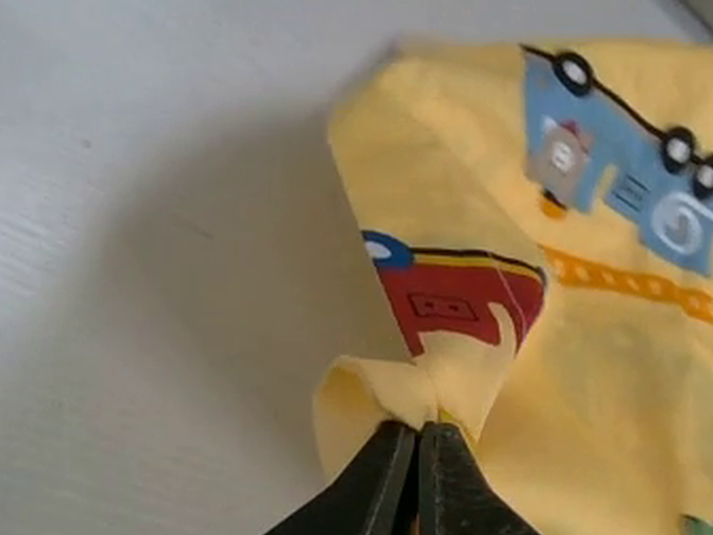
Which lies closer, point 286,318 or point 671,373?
point 671,373

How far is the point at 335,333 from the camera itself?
37.1cm

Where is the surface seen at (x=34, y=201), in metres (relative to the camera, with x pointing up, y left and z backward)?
(0.022, 0.112, -0.307)

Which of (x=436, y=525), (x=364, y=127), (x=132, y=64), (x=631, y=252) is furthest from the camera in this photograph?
(x=132, y=64)

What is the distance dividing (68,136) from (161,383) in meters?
0.096

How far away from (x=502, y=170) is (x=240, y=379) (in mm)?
139

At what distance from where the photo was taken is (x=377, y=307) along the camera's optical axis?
1.264ft

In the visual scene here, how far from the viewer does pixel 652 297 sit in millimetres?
297

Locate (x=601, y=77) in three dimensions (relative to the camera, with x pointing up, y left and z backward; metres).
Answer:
(0.070, -0.091, -0.306)

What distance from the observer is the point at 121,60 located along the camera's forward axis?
0.331 meters

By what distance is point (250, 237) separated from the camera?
35.3 centimetres

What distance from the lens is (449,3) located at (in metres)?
0.433

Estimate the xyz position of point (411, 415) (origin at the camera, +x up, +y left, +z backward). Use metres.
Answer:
(-0.027, -0.010, -0.149)

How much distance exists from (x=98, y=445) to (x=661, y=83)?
0.251 metres

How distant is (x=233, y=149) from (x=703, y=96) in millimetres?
190

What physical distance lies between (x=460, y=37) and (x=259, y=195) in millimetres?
150

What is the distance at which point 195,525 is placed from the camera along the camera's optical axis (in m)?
0.325

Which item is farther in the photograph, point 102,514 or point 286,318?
point 286,318

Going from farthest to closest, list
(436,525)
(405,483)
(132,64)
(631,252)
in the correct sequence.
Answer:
(132,64)
(631,252)
(405,483)
(436,525)

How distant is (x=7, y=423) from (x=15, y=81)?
4.68 inches

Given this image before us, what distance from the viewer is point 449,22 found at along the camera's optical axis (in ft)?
1.416

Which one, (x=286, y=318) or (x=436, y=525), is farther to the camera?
(x=286, y=318)

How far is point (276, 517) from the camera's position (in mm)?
345
